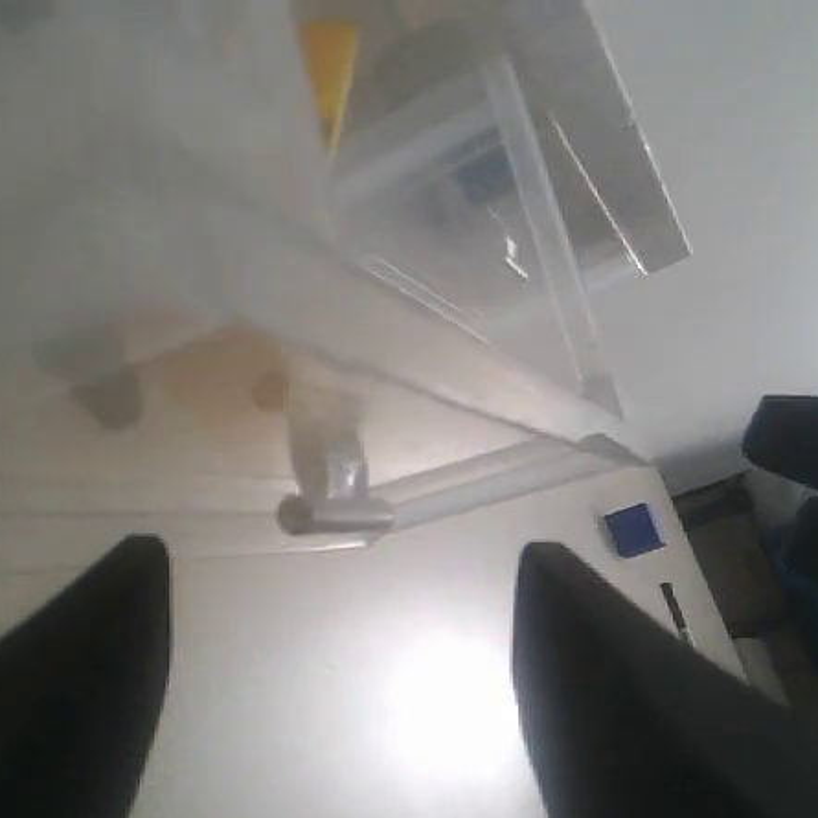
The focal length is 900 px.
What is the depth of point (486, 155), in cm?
26.0
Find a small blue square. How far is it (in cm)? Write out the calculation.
Position in the image: (633, 528)
Opposite edges: (625, 509), (643, 554)
Apparent size = sqrt((643 - 625)**2 + (554 - 509)**2) = 48 px
Actual size ~ 6.8 cm
Distance = focal length * actual size / apparent size = 900 * 6.8 / 48 = 127.5 cm
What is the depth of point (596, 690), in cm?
9.4
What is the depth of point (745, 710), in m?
0.079
